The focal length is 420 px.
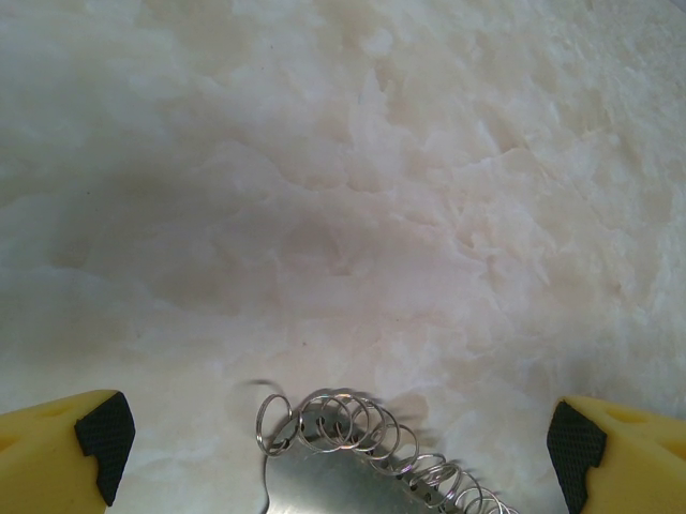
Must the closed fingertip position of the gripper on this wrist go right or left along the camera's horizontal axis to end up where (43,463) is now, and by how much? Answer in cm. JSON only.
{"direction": "left", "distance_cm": 4.9}

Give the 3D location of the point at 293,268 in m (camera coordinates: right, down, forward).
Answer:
(-0.019, 0.003, 0.187)

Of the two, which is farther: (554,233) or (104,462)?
(554,233)

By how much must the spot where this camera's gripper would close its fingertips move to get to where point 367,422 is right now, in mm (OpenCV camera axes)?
(13, 39, 97)

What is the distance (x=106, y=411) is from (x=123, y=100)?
0.421 feet

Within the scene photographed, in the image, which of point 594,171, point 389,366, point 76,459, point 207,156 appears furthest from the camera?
point 594,171

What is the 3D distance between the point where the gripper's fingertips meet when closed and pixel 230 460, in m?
0.09

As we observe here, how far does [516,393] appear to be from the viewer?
0.24m

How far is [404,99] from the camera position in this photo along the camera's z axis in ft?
0.79

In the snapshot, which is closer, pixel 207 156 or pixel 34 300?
pixel 34 300

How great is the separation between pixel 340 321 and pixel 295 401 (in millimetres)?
40

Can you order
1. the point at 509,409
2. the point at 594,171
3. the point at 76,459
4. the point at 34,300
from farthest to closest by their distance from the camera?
the point at 594,171, the point at 509,409, the point at 34,300, the point at 76,459

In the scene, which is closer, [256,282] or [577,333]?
[256,282]

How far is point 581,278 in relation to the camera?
0.29m

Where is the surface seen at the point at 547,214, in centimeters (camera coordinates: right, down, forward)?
(14.4, -3.1, 28.6)

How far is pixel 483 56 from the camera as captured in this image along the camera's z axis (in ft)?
0.93

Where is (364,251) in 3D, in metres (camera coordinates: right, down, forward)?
(0.014, -0.005, 0.207)

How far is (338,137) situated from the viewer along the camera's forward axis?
212mm

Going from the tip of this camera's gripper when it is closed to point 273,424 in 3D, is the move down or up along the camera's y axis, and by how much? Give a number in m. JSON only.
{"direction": "down", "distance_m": 0.032}

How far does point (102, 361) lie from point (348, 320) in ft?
0.33

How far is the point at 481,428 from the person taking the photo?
0.733ft

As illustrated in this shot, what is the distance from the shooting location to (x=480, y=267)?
0.24 meters

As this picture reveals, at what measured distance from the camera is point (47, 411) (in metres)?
0.08

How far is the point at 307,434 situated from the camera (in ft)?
0.58

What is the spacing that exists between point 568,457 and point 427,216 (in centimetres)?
15.9

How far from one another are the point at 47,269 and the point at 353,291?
12.2 centimetres

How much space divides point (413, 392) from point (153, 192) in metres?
0.15
